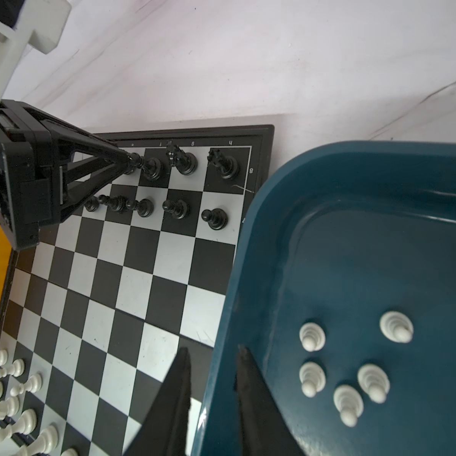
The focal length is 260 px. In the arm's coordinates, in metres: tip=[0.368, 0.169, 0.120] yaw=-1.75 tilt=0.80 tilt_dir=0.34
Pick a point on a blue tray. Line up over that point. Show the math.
Blue tray: at (441, 233)
Going straight down, the gripper lands at: (270, 319)
Gap right in the image ≈ 0.103 m
Gap up in the image ≈ 0.050 m
Image right, in the arm's axes = (cos(yaw), sin(yaw)) = (cos(-1.75), sin(-1.75)) = (-0.178, -0.984)
Image up, in the arm's axes = (-sin(yaw), cos(yaw)) = (0.984, -0.178)
Move = gap right × image right + gap up × image up = 0.103 × (-0.178, -0.984) + 0.050 × (0.984, -0.178) = (0.031, -0.110) m
New position = tip + move = (0.368, 0.169) + (0.031, -0.110) = (0.399, 0.059) m
Distance to move = √(0.031² + (-0.110)²) = 0.114 m
Lined up to begin with (within 0.02 m)? 0.114 ≥ 0.02, so no
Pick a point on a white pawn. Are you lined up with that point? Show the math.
White pawn: at (373, 379)
Going straight down, the gripper lands at: (270, 319)
Gap right in the image ≈ 0.059 m
Gap up in the image ≈ -0.026 m
Image right, in the arm's axes = (cos(yaw), sin(yaw)) = (cos(-1.75), sin(-1.75)) = (-0.178, -0.984)
Image up, in the arm's axes = (-sin(yaw), cos(yaw)) = (0.984, -0.178)
Move = gap right × image right + gap up × image up = 0.059 × (-0.178, -0.984) + (-0.026) × (0.984, -0.178) = (-0.036, -0.053) m
New position = tip + move = (0.368, 0.169) + (-0.036, -0.053) = (0.332, 0.116) m
Distance to move = √((-0.036)² + (-0.053)²) = 0.064 m
Lined up (within 0.02 m)? 0.064 ≥ 0.02, so no
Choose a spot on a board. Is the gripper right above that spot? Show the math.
Board: at (114, 293)
Going straight down, the gripper lands at: (270, 319)
Gap right in the image ≈ -0.141 m
Gap up in the image ≈ 0.013 m
Image right, in the arm's axes = (cos(yaw), sin(yaw)) = (cos(-1.75), sin(-1.75)) = (-0.178, -0.984)
Image up, in the arm's axes = (-sin(yaw), cos(yaw)) = (0.984, -0.178)
Move = gap right × image right + gap up × image up = -0.141 × (-0.178, -0.984) + 0.013 × (0.984, -0.178) = (0.038, 0.136) m
New position = tip + move = (0.368, 0.169) + (0.038, 0.136) = (0.406, 0.305) m
Distance to move = √(0.038² + 0.136²) = 0.141 m
Lined up (within 0.02 m)? 0.141 ≥ 0.02, so no
